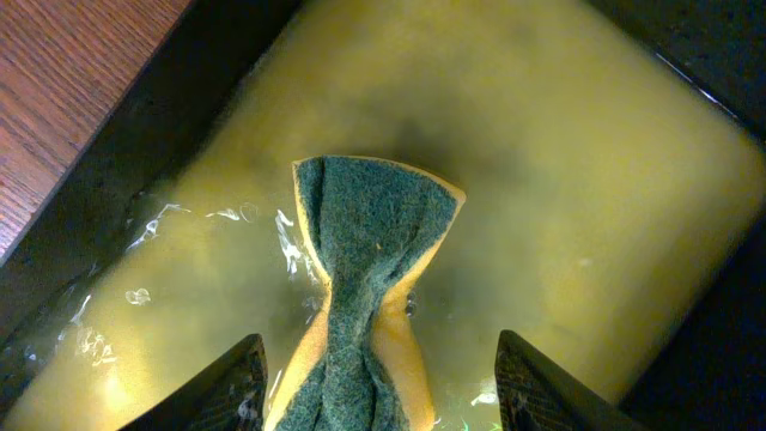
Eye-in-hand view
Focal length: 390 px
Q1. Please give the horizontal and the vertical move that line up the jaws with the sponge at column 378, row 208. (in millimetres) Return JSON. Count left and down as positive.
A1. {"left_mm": 1, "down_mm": -27}

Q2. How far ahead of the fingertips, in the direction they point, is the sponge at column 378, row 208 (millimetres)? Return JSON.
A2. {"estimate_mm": 27}

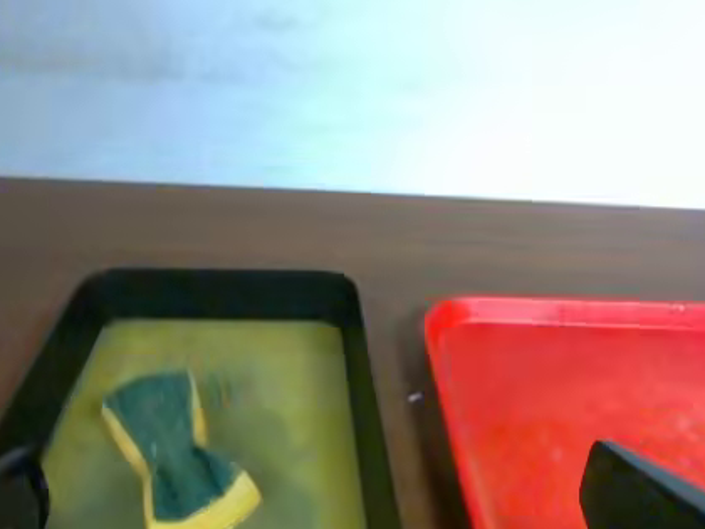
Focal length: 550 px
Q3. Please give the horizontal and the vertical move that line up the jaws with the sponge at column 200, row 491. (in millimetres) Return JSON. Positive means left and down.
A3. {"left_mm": 53, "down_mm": 122}

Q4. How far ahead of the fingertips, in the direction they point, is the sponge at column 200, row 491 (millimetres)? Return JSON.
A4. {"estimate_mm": 109}

